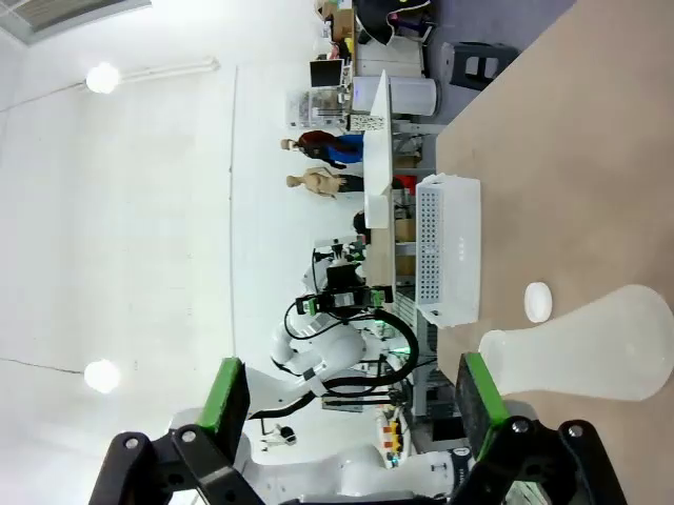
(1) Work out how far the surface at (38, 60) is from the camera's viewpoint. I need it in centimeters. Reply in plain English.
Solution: The distance between the lens and the surface at (38, 60) is 334.1 cm.
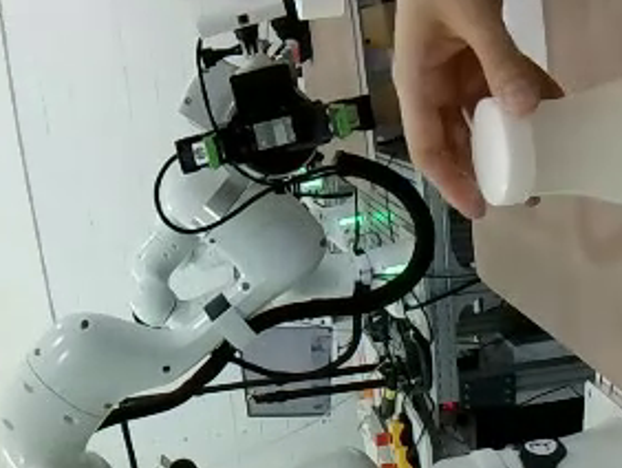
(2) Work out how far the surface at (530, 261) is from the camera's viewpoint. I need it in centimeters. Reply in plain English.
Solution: The distance between the lens and the surface at (530, 261) is 80.5 cm.
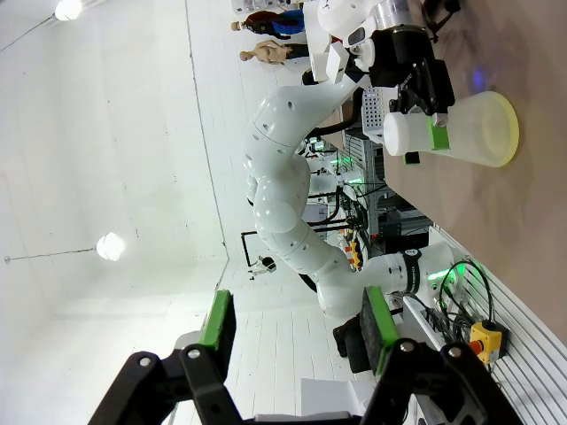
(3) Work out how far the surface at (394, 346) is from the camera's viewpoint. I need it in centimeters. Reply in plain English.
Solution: The distance between the lens and the surface at (394, 346) is 9.7 cm.
